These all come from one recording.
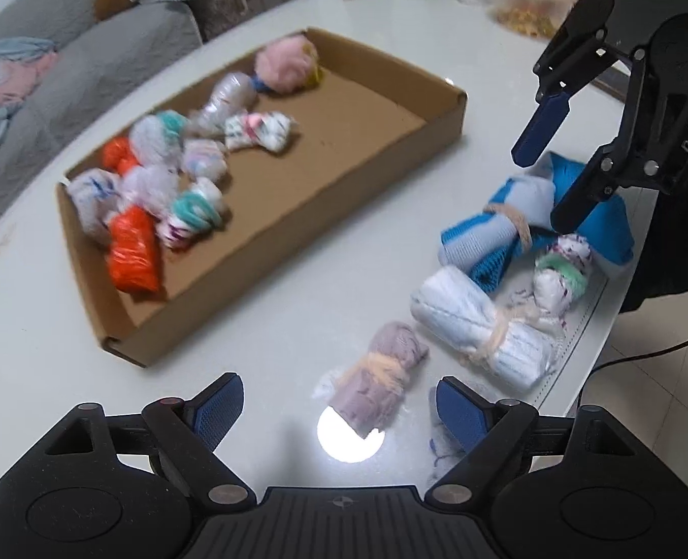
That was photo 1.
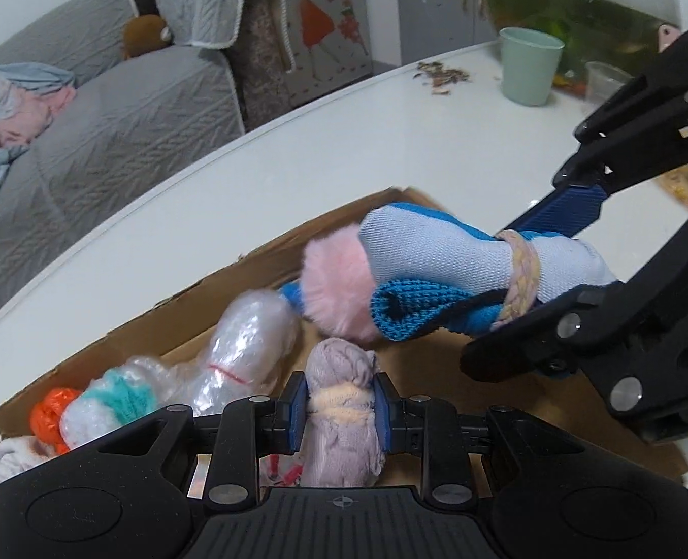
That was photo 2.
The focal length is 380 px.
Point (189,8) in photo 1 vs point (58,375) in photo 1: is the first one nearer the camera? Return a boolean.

false

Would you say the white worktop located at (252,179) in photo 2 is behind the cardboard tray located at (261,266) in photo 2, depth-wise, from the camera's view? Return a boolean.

true

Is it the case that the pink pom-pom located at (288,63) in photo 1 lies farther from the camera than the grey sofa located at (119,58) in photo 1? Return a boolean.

false

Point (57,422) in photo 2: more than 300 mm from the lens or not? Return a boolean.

false

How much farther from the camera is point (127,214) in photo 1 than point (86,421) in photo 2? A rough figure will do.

115 mm

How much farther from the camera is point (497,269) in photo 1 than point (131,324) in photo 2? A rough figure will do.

26 mm

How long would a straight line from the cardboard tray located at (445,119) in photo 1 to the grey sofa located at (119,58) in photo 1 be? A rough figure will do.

906 mm

